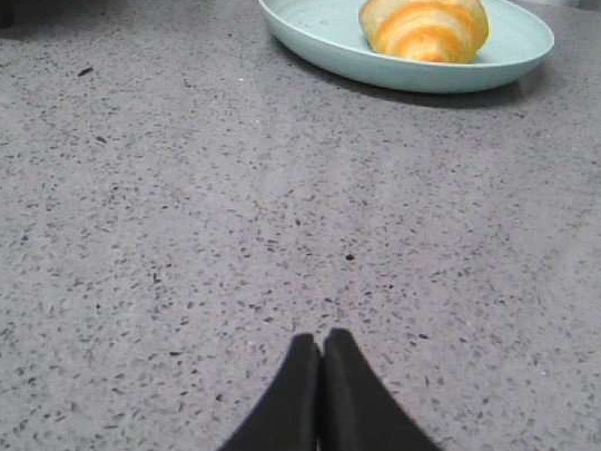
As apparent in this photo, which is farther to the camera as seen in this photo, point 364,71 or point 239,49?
point 239,49

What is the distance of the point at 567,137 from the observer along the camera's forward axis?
0.997ft

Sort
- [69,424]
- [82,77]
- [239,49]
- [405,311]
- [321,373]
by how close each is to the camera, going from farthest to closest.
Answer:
[239,49] > [82,77] > [405,311] > [69,424] > [321,373]

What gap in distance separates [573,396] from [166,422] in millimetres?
121

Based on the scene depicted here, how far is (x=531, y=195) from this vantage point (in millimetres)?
253

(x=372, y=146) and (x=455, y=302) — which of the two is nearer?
(x=455, y=302)

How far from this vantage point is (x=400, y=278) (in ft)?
0.66

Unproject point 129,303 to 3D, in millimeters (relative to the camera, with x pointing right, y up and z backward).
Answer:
(-55, -25, -180)

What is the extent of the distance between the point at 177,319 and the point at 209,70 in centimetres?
19.6

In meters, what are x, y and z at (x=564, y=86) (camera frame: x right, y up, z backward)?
(0.180, 0.095, -0.365)

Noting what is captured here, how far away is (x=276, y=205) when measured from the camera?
0.23 m

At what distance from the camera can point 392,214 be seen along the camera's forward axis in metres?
0.23

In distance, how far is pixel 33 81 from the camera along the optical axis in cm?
29.5

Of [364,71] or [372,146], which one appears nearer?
[372,146]

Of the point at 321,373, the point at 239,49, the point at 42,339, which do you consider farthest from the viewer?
the point at 239,49

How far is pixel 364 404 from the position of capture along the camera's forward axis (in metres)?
0.08

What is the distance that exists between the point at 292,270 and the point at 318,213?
3.7 centimetres

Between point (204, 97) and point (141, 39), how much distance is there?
89 millimetres

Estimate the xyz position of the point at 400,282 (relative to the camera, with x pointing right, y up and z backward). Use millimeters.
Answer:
(37, -21, -199)

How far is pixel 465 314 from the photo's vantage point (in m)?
0.19

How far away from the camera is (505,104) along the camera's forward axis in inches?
13.11

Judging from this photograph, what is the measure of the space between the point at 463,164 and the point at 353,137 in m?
0.06

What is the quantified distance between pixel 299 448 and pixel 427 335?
0.381 feet
